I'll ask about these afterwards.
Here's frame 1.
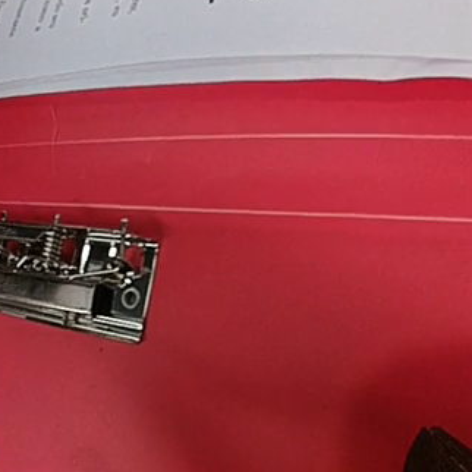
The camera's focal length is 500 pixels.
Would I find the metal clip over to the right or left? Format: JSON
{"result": "left"}
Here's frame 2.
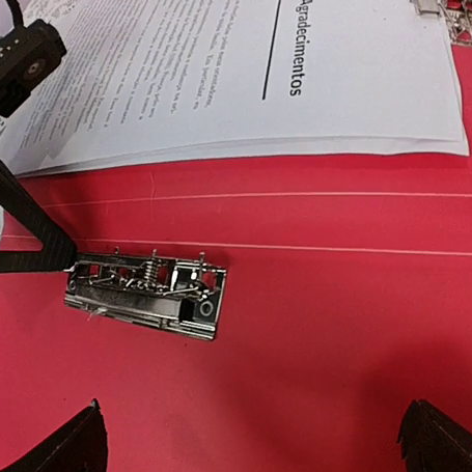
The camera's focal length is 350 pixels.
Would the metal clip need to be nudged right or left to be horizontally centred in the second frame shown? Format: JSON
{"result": "right"}
